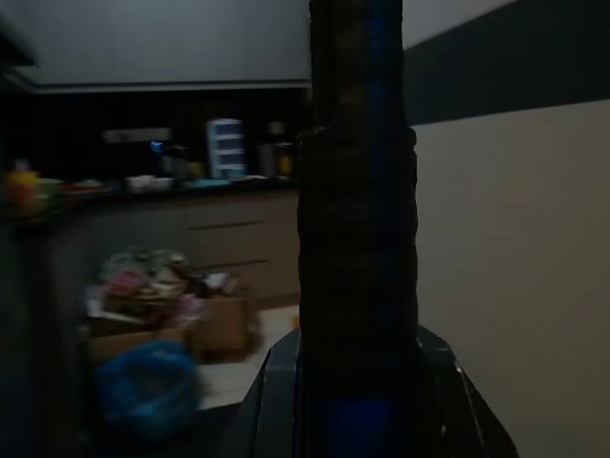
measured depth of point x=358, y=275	3.2 in.
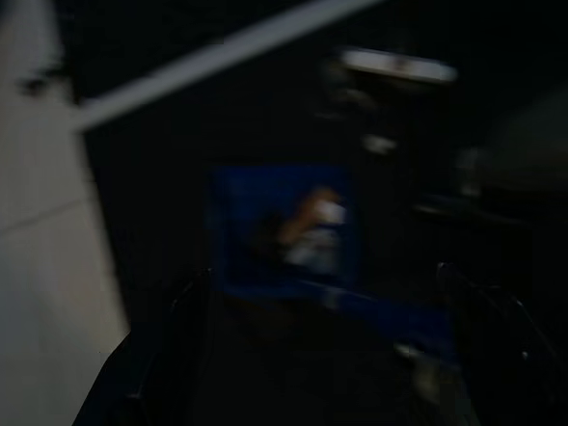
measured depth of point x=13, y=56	38.2 in.
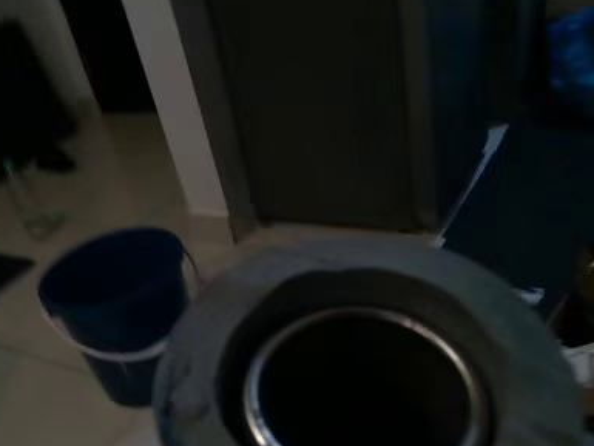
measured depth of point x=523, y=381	3.5 in.
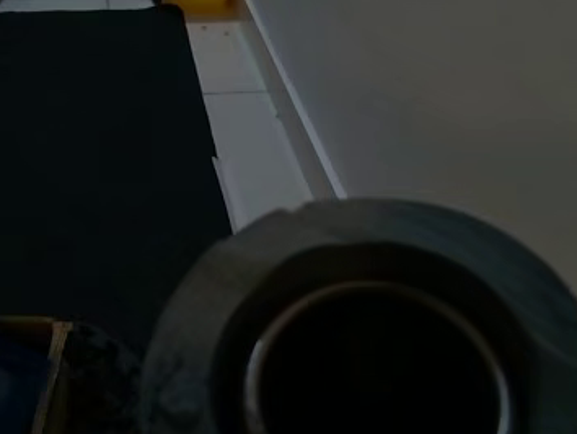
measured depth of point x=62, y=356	29.0 in.
